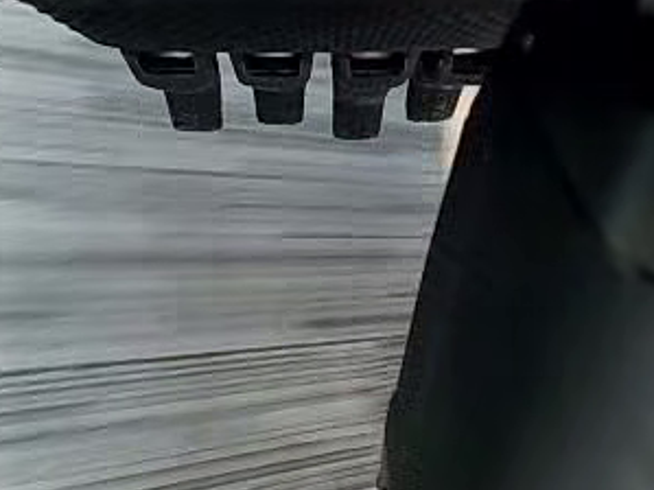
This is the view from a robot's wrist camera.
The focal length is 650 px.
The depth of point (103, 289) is 24.5 in.
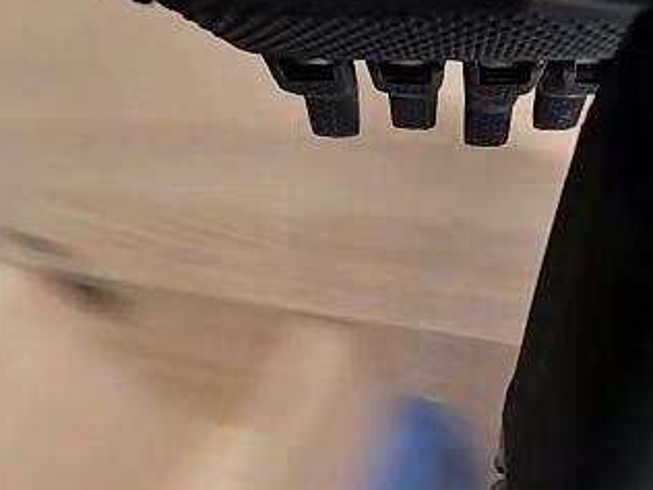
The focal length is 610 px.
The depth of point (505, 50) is 3.2 in.
